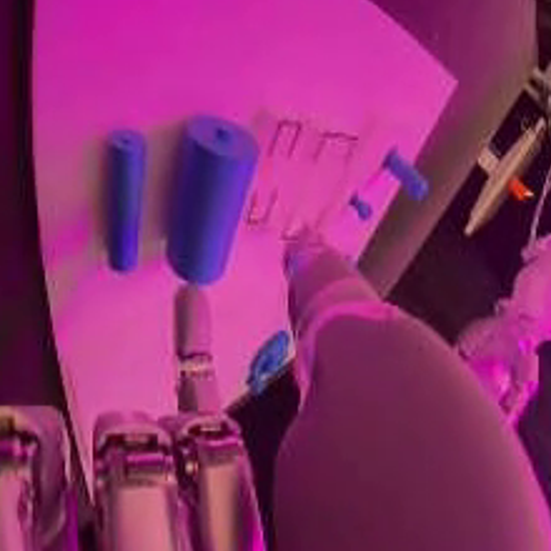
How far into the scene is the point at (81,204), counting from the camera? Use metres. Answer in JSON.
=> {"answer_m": 0.122}
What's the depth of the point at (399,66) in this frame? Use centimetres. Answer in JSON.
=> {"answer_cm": 23.1}
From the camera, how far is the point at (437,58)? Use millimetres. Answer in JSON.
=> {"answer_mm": 265}
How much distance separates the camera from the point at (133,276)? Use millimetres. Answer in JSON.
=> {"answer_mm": 165}
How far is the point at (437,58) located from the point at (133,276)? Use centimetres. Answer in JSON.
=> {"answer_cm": 27.9}
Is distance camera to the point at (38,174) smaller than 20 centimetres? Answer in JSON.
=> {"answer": true}
